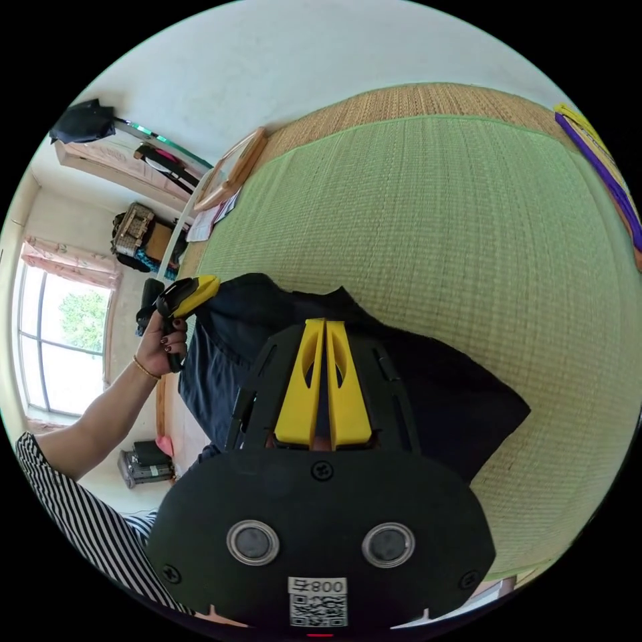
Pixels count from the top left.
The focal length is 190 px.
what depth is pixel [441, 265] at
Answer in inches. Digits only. 7.4
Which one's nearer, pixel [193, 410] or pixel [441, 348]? pixel [441, 348]
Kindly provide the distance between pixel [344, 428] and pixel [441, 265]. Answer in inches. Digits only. 8.3
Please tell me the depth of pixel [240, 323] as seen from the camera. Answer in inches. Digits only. 13.9
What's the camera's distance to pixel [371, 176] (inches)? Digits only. 10.2
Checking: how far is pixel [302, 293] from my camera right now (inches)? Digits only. 11.3
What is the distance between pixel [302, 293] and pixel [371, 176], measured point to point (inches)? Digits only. 9.4
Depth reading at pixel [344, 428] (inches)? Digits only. 2.4
